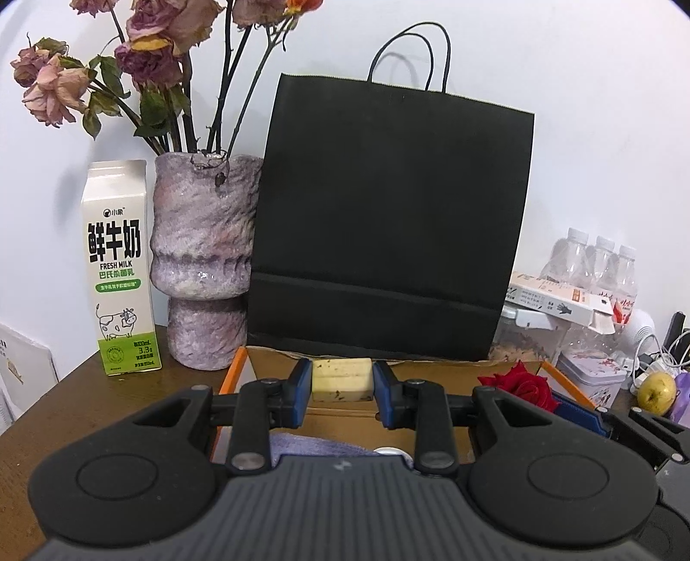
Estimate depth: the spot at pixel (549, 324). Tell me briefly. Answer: Close to 29.8 centimeters.
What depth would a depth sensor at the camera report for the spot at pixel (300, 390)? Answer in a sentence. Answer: I'd say 10.7 centimeters.
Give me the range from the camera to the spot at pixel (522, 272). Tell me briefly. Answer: Estimated at 40.3 centimeters.
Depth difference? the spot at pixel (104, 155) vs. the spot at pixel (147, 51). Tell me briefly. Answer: 21.7 centimeters.
